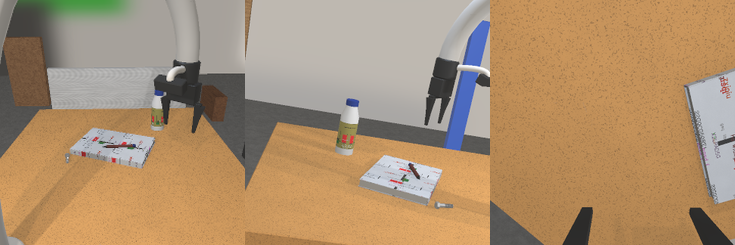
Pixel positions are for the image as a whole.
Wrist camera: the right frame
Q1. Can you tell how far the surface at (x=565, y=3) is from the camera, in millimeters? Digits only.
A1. 199

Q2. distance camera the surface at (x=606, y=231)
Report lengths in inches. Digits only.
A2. 10.4

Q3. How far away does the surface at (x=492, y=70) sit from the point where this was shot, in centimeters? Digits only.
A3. 21.4

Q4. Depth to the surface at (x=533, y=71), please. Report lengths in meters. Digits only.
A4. 0.214

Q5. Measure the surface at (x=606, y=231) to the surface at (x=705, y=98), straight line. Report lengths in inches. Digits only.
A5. 7.9

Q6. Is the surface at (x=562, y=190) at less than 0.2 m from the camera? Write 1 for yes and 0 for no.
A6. 0

